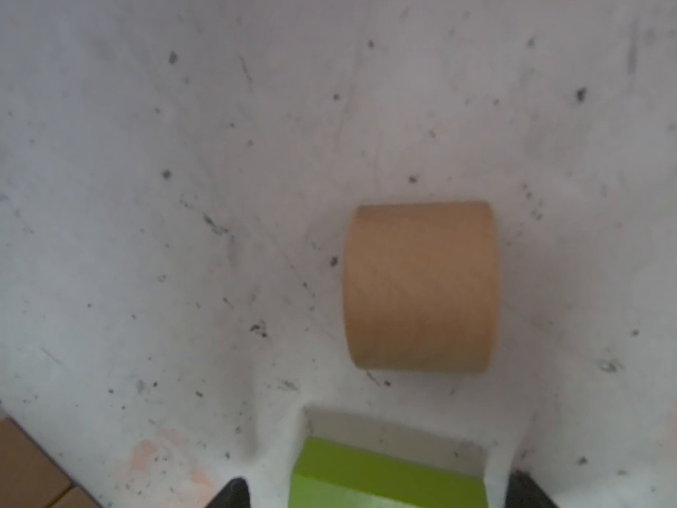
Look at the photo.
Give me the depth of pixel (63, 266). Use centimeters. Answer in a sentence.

Relative to the camera, pixel (63, 266) sits at a depth of 10.5 centimeters.

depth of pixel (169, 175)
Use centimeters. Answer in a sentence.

Looking through the camera, pixel (169, 175) is about 9.1 centimeters away.

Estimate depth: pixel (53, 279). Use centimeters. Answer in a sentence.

Looking through the camera, pixel (53, 279) is about 10.7 centimeters away.

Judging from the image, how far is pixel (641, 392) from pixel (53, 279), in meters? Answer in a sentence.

A string stretched from pixel (641, 392) to pixel (53, 279) would measure 0.153 meters.

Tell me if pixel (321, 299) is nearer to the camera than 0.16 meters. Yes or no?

Yes

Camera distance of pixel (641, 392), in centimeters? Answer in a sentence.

Measured from the camera, pixel (641, 392) is 7.2 centimeters away.

